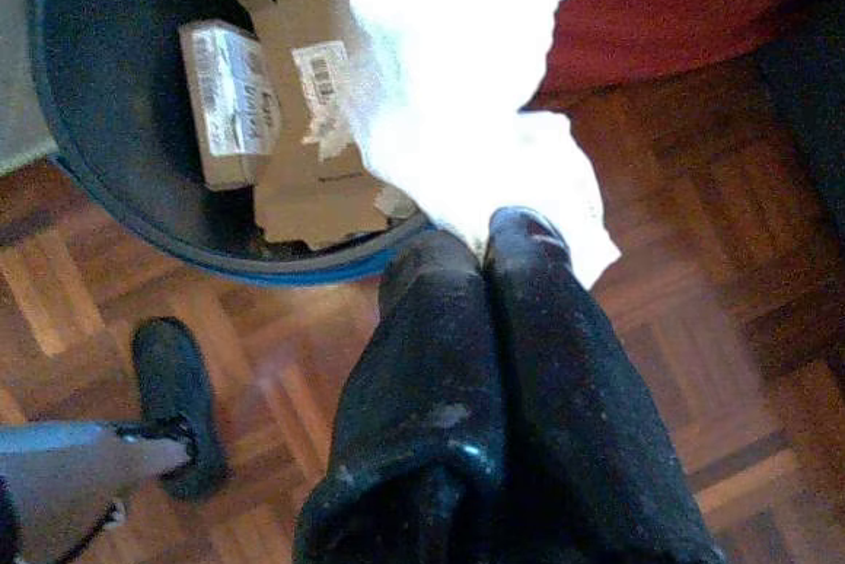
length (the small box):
13 centimetres.
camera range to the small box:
46 centimetres.
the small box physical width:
6 centimetres.
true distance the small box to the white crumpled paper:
42 centimetres.
